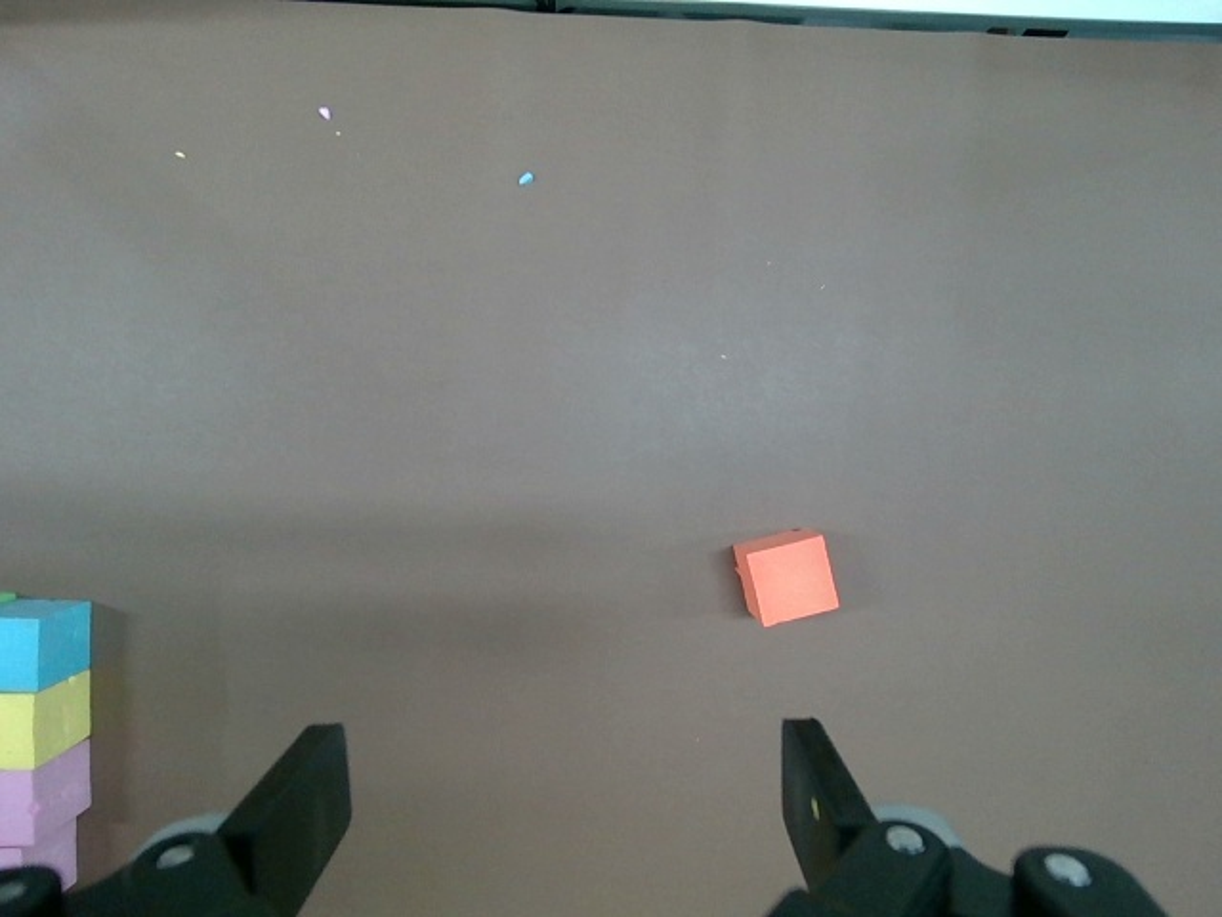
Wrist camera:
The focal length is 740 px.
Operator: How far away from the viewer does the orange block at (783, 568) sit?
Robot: I'd say 56.3 centimetres.
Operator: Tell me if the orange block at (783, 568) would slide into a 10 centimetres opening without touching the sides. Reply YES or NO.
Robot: YES
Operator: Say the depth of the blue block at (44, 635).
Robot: About 56.8 centimetres.
